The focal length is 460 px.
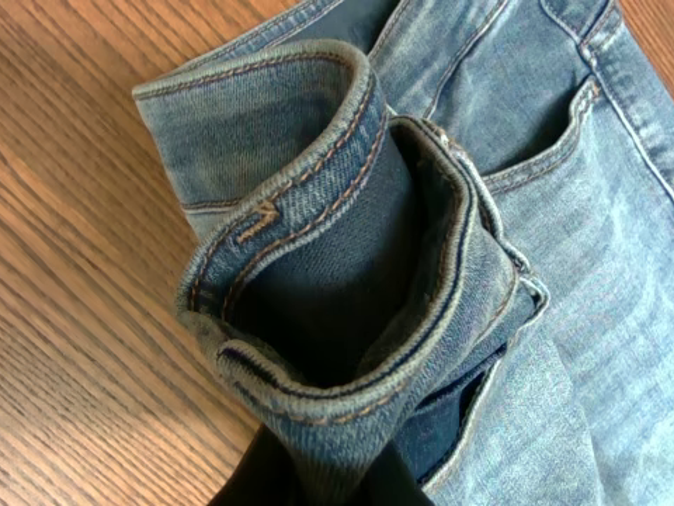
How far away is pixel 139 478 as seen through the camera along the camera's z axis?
0.179m

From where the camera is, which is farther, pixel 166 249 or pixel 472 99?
pixel 472 99

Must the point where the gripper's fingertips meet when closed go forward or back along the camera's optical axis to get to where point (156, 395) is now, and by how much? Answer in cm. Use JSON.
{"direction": "forward", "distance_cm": 8.5}

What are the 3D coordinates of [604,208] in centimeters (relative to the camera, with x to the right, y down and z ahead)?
(13.6, -2.3, 23.4)

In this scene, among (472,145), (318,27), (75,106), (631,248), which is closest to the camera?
(75,106)

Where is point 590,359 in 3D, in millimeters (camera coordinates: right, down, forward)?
(131, 55, 237)

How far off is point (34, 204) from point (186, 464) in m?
0.118

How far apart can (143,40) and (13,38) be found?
4.6 centimetres

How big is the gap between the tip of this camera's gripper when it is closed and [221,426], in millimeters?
110

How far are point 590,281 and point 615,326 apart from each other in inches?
1.18

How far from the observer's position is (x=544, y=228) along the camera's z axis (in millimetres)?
224

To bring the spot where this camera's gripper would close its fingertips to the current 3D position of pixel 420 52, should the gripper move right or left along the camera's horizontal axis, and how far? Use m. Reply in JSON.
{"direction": "right", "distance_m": 0.041}

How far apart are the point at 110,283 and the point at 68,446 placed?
65 mm

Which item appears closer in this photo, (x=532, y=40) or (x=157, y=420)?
(x=157, y=420)

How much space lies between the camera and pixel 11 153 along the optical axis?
0.164 metres

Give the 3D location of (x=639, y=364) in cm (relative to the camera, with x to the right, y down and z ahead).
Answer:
(16.3, 6.0, 24.7)

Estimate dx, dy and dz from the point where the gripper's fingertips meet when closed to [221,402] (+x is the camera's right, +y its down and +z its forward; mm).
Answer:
(-45, 28, 92)

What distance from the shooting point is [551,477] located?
0.758 ft

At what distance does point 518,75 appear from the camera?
0.721 feet

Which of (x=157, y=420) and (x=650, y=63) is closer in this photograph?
(x=157, y=420)

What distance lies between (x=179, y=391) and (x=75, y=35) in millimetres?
143

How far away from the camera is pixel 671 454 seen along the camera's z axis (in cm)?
25.7

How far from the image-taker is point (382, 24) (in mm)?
200

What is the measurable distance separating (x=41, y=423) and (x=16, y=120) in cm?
11.4

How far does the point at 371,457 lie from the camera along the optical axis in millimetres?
65

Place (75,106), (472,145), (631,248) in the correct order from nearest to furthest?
(75,106) < (472,145) < (631,248)

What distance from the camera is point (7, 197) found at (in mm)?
164
